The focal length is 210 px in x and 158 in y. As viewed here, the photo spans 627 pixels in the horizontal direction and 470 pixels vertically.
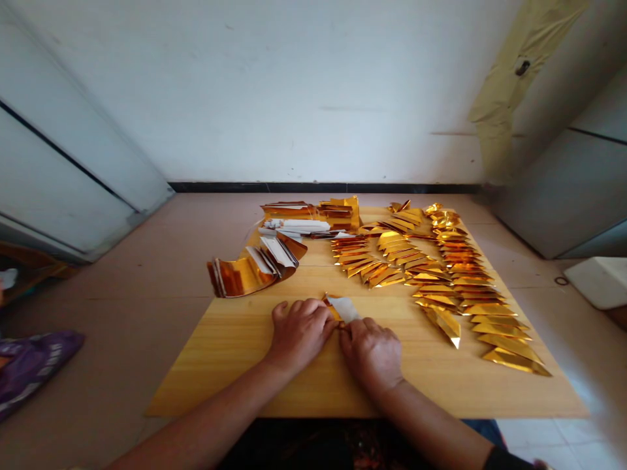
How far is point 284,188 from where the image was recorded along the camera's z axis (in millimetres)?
1734

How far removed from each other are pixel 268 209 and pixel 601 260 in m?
1.471

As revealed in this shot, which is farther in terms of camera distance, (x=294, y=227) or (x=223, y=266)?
(x=294, y=227)

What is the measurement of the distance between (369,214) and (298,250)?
11.01 inches

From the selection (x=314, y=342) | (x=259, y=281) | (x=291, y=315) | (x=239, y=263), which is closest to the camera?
(x=314, y=342)

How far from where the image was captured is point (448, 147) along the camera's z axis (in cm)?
122.2

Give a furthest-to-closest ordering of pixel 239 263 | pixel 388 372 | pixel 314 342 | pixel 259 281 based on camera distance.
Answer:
1. pixel 239 263
2. pixel 259 281
3. pixel 314 342
4. pixel 388 372

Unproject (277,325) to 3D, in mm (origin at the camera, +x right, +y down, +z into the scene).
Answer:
(-56, 194, 356)

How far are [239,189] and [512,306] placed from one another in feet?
6.106

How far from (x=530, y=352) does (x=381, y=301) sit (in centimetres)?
25.8

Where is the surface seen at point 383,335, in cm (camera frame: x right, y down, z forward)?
(10.4, 19.9, 29.5)

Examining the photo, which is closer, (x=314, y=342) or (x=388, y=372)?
(x=388, y=372)

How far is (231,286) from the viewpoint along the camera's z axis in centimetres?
41.4

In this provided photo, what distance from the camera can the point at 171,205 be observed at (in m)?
1.785

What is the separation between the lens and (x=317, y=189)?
5.649 feet

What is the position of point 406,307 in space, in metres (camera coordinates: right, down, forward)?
(0.177, 0.185, 0.372)

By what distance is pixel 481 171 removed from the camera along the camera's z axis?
50.13 inches

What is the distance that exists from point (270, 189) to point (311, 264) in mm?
1450

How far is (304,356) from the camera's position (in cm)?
29.5

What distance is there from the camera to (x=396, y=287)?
1.326 ft

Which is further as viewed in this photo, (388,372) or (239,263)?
(239,263)

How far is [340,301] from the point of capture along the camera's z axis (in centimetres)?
39.3

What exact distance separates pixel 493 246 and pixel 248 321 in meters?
1.475
